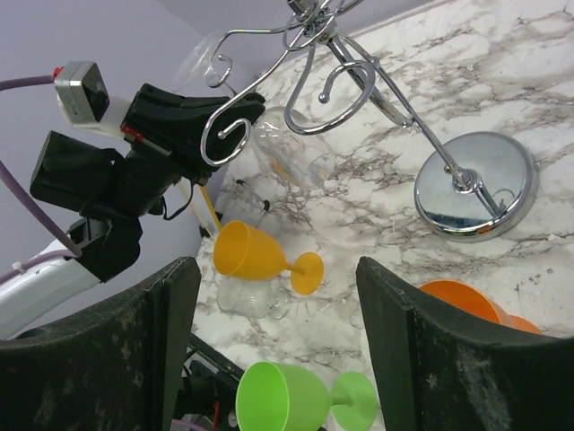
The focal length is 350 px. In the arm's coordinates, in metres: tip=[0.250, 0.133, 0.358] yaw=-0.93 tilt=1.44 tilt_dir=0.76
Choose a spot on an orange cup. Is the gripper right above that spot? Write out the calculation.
Orange cup: at (463, 296)
Where the gripper would land: (513, 354)
Gap right in the image ~ 0.012 m, ignoring height (the point only appears left of the landing spot because of the viewpoint)
Gap up in the image ~ 0.026 m
Image right, in the arm's axes = (cos(yaw), sin(yaw)) = (cos(-0.93), sin(-0.93)) = (0.598, -0.802)
Image up, in the arm's axes = (-sin(yaw), cos(yaw)) = (0.802, 0.598)
Move = gap right * image right + gap up * image up = 0.012 * (0.598, -0.802) + 0.026 * (0.802, 0.598) = (0.028, 0.006) m
Goal = tip + move = (0.250, 0.133) + (0.028, 0.006) = (0.278, 0.139) m
Distance to move = sqrt(0.028**2 + 0.006**2) = 0.029 m
Lined up (within 0.02 m)? 0.029 >= 0.02, so no
